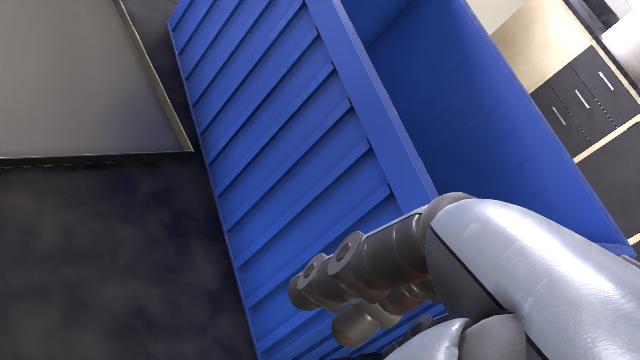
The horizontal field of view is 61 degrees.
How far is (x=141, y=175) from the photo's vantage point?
0.515 meters

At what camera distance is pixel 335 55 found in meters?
0.428

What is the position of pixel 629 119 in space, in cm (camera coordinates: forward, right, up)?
(330.8, 187.4, 36.6)

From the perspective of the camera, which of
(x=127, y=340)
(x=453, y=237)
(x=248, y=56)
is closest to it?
(x=453, y=237)

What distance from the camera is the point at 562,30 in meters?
3.693

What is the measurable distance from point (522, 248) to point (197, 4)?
23.55 inches

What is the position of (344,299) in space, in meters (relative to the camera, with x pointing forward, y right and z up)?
(0.182, 0.008, -0.040)

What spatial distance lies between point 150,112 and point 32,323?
0.838 ft

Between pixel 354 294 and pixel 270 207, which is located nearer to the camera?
pixel 354 294

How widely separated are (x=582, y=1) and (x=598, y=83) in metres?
1.056

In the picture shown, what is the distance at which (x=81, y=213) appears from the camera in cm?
45.2

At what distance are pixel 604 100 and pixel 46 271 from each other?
3.659 meters

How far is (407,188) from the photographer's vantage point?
0.362 meters

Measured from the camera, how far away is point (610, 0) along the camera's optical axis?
4056 mm

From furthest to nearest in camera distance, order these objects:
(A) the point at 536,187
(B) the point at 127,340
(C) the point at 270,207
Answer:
1. (A) the point at 536,187
2. (C) the point at 270,207
3. (B) the point at 127,340

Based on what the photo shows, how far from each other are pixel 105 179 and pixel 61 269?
10.0cm

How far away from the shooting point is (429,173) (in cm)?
72.5

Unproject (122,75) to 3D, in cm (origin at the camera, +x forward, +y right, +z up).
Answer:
(57.5, -20.8, 11.0)

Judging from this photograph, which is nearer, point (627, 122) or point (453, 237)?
point (453, 237)

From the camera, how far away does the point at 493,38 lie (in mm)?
4076

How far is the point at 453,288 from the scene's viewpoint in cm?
10.6

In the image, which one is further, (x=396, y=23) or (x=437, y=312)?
(x=396, y=23)

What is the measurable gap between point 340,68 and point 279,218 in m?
0.140
